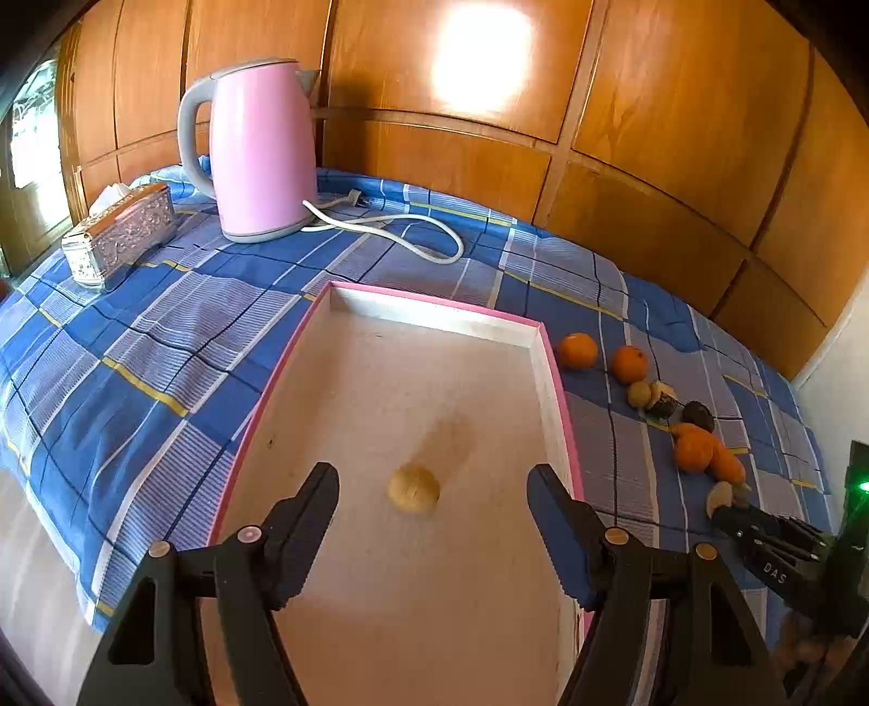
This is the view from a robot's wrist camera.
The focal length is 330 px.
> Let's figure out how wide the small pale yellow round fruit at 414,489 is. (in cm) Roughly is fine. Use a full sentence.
Edge to edge, the small pale yellow round fruit at 414,489 spans 3 centimetres.
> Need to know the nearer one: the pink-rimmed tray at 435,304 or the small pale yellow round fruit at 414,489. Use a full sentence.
Depth-wise, of the pink-rimmed tray at 435,304 and the small pale yellow round fruit at 414,489, the nearer is the small pale yellow round fruit.
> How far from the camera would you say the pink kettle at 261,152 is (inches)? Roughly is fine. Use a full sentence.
Relative to the camera, the pink kettle at 261,152 sits at a depth of 11 inches.
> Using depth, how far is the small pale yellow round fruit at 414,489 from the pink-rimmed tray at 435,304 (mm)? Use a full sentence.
The vector from the small pale yellow round fruit at 414,489 to the pink-rimmed tray at 435,304 has a length of 156 millimetres.
